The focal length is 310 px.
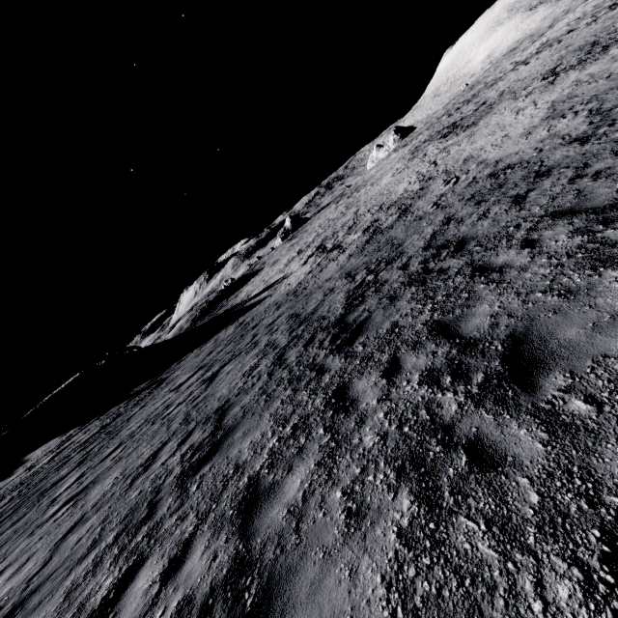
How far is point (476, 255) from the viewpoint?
754cm

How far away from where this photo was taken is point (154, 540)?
16.1ft

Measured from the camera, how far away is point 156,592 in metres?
3.89

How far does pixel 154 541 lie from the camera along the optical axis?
4.87 meters

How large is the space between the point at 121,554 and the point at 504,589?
5.73m

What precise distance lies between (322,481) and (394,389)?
5.59ft

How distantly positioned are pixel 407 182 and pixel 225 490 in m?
29.0

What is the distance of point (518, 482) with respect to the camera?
2.63 meters

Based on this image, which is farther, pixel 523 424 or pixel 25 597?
pixel 25 597

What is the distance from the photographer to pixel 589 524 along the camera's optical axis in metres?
2.13

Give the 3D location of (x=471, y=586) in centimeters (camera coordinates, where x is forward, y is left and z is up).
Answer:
(221, -116, -198)

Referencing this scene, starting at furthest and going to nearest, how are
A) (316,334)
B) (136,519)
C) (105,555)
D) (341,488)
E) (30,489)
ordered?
(30,489)
(316,334)
(136,519)
(105,555)
(341,488)

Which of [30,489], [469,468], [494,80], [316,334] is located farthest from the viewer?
[494,80]

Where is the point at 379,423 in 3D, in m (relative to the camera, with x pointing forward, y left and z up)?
(4.29, -0.97, -1.59)

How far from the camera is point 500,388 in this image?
360 cm

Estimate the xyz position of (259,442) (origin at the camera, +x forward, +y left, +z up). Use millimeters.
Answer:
(5691, 916, -2463)

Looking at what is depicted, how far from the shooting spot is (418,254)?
34.4ft

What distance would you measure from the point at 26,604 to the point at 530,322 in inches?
373

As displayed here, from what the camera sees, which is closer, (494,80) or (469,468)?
(469,468)

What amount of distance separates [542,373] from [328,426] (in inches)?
116

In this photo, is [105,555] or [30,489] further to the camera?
[30,489]

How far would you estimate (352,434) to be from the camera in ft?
14.4

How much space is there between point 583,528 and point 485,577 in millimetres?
759
